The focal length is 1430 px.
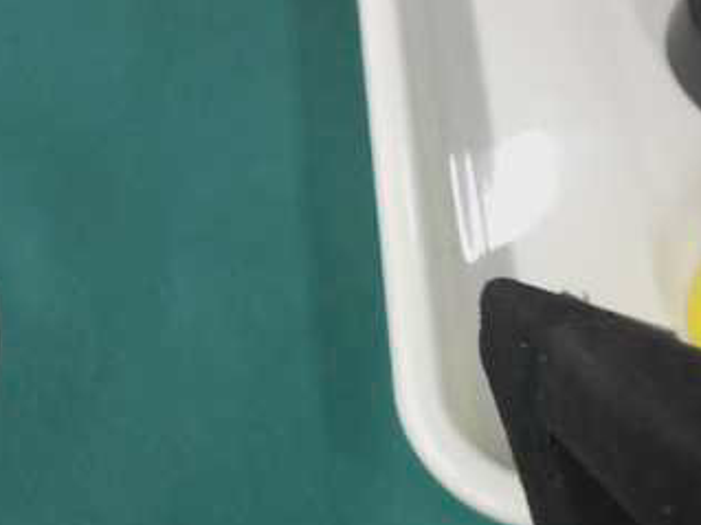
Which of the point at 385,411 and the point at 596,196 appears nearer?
the point at 385,411

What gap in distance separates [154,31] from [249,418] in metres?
0.121

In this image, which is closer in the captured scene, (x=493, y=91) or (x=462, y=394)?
(x=462, y=394)

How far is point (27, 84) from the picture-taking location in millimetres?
376

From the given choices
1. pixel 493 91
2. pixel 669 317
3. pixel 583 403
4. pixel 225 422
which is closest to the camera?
pixel 583 403

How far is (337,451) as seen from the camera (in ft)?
1.078

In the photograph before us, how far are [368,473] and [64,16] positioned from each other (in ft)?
0.513

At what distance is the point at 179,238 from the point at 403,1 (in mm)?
84

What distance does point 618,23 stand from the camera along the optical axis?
1.350 feet

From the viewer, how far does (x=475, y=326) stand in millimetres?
348

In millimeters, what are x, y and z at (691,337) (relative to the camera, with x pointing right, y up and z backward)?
(83, -18, -354)

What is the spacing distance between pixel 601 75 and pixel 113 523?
0.607 feet

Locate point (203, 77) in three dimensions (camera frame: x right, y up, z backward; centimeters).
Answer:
(-4.0, 5.0, -38.5)

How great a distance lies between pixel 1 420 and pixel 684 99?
0.670 ft

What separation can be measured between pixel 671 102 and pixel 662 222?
0.042m

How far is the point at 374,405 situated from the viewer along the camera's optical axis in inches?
13.26

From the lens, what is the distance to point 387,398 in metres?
0.338

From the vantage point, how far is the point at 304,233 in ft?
1.184

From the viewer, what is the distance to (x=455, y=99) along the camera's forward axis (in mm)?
388

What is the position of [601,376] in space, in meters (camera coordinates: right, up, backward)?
(0.020, -0.009, -0.116)

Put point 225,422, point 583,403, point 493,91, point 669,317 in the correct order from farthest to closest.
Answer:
point 493,91 > point 669,317 > point 225,422 > point 583,403

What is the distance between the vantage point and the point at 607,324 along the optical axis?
13.2cm
